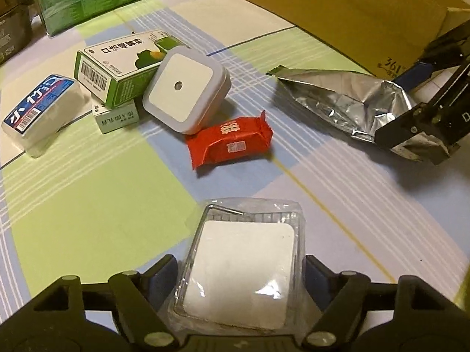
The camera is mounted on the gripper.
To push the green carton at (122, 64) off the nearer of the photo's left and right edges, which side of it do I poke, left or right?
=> Right
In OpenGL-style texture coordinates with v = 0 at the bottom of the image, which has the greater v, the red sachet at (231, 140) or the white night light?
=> The white night light
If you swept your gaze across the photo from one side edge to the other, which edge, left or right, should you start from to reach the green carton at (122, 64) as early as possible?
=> Left
